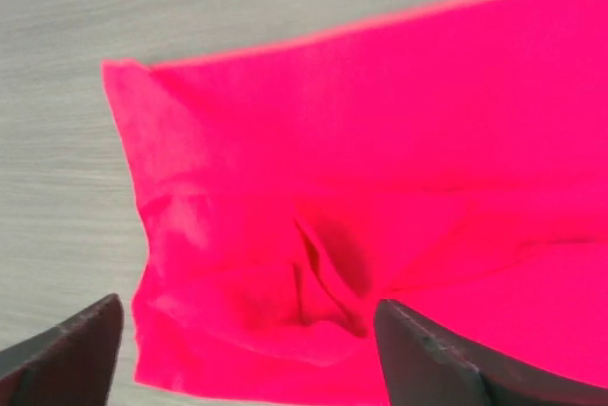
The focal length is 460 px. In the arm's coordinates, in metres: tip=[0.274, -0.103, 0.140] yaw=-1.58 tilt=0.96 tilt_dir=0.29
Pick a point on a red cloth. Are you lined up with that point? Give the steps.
Red cloth: pixel (433, 159)
Spot straight below the gripper: (334, 292)
Gap right in the image ≈ 0.052 m
Gap up in the image ≈ 0.070 m
Image right, in the arm's axes = (cos(yaw), sin(yaw)) = (cos(-1.58), sin(-1.58)) = (-0.009, -1.000)
Image up, in the arm's axes = (-sin(yaw), cos(yaw)) = (1.000, -0.009)
Move = gap right * image right + gap up * image up = 0.052 * (-0.009, -1.000) + 0.070 * (1.000, -0.009) = (0.070, -0.053) m
Target = tip + move = (0.274, -0.103) + (0.070, -0.053) = (0.344, -0.156) m
Length of the move = sqrt(0.070^2 + (-0.053)^2) = 0.088 m
Lined up (within 0.02 m)? 0.088 >= 0.02, so no
